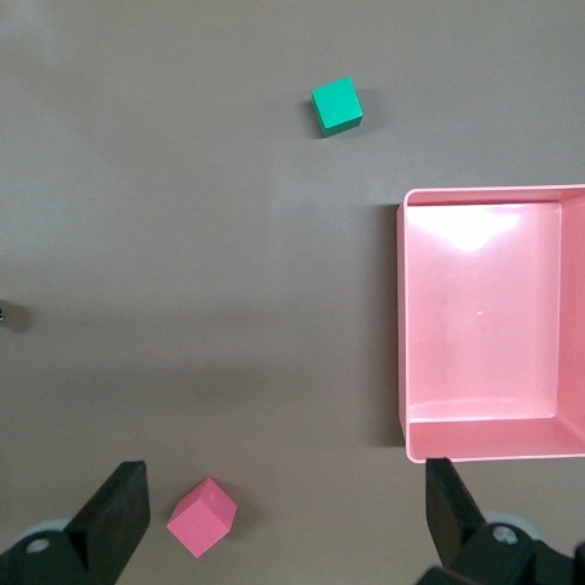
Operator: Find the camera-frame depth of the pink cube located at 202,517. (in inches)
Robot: 23.8 inches
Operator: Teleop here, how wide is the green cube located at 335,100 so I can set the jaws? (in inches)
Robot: 2.1 inches
